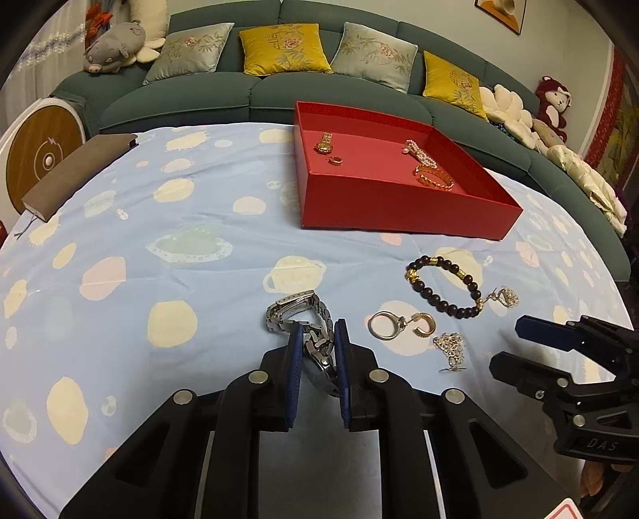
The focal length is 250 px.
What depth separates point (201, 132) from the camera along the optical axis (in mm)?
309

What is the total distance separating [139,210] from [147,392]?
0.169m

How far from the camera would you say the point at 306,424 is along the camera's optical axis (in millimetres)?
107

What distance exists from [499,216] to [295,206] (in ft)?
0.682

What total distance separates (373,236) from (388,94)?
933mm

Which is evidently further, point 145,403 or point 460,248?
point 460,248

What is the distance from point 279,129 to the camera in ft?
1.091

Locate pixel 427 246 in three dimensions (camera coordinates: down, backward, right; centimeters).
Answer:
(-1.9, -20.6, 9.6)

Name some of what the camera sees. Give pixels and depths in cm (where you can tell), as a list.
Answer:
- silver watch [304,319]
- tablecloth [160,240]: 16.7 cm
- red box [403,208]: 18.9 cm

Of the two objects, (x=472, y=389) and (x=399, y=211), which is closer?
(x=472, y=389)

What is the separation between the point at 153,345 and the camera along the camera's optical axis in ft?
0.379

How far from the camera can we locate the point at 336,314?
0.152m

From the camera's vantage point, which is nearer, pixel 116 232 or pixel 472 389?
pixel 472 389

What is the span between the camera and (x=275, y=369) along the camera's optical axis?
86 millimetres

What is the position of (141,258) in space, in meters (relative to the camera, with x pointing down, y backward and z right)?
(-0.007, -0.152, -0.137)

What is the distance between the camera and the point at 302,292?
14.9 cm

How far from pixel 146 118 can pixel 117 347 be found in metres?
0.972

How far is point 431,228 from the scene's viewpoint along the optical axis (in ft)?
0.696
